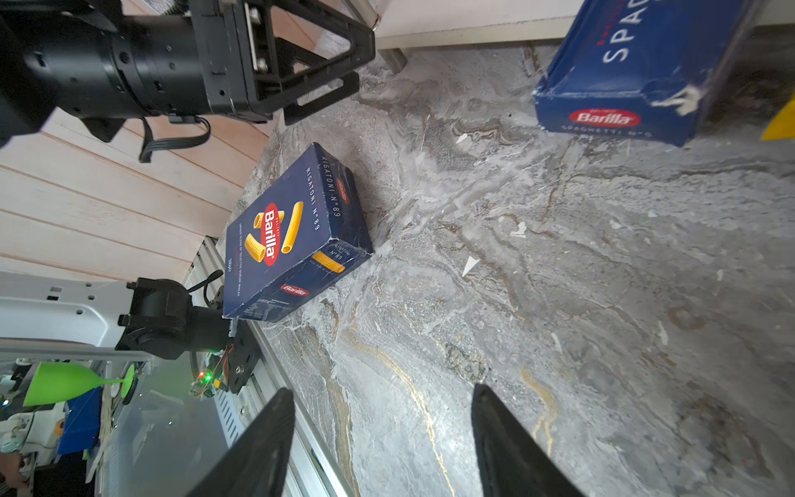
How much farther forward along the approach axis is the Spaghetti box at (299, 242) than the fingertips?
Approximately 20.7 cm.
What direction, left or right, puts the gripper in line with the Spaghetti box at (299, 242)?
Left, that's it.
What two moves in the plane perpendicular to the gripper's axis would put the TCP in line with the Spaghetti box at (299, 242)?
Go 8.2 cm left and 4.6 cm down.
